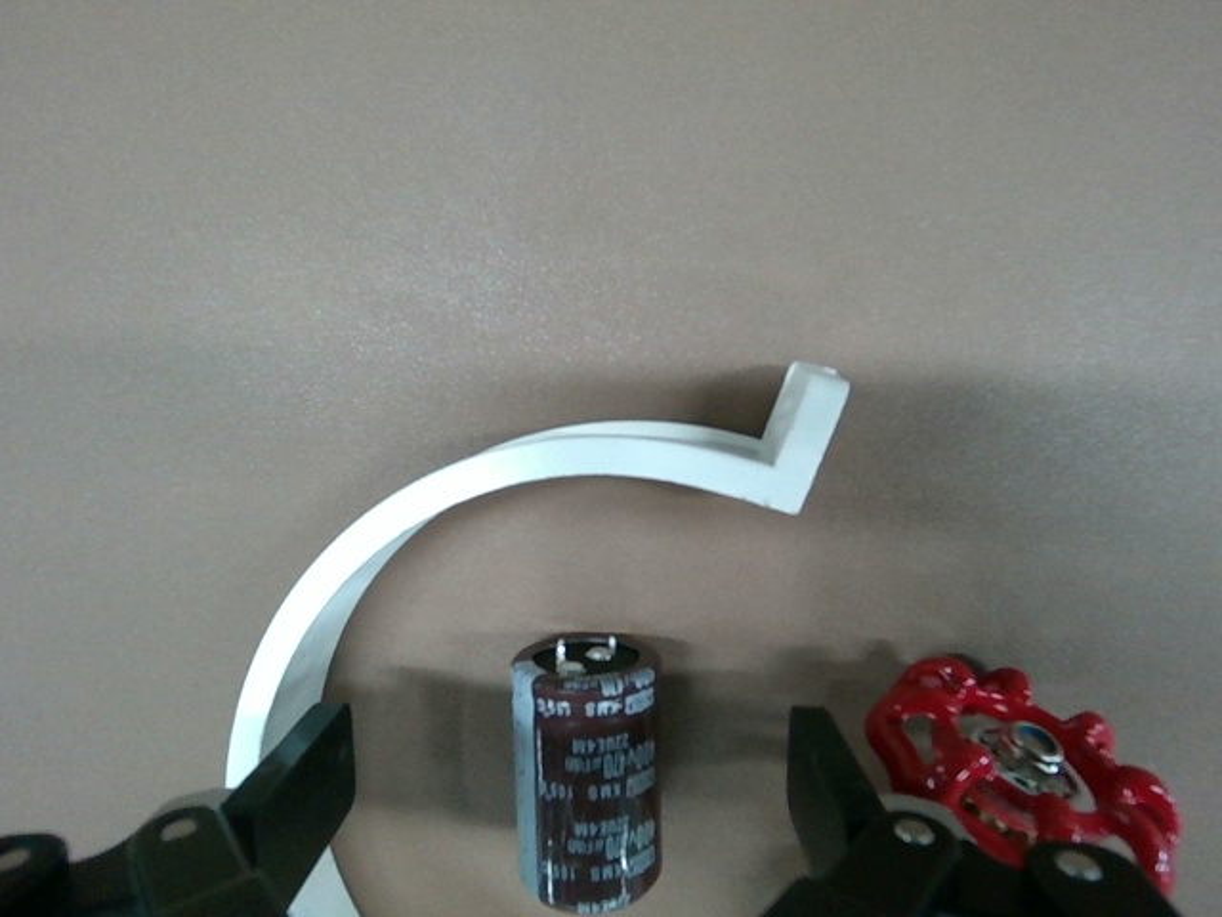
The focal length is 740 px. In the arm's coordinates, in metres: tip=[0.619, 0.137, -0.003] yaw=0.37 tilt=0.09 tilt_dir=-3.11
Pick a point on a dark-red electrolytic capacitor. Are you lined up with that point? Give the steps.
Dark-red electrolytic capacitor: pixel (587, 765)
Where the gripper would land: (570, 746)
Error right in the picture ≈ 0.007 m
Error up in the picture ≈ 0.008 m (measured in the arm's xy plane; from this camera angle, the point appears below the landing spot)
Picture right, in the arm's axes = (cos(yaw), sin(yaw)) = (cos(0.37), sin(0.37)) = (0.932, 0.362)
Picture up, in the arm's axes = (-sin(yaw), cos(yaw)) = (-0.362, 0.932)
Move = error right × picture right + error up × picture up = 0.007 × (0.932, 0.362) + 0.008 × (-0.362, 0.932) = (0.004, 0.010) m
Goal = tip + move = (0.619, 0.137) + (0.004, 0.010) = (0.623, 0.147) m
Distance to move = √(0.004² + 0.010²) = 0.011 m
Lined up (within 0.02 m)? 0.011 < 0.02, so yes
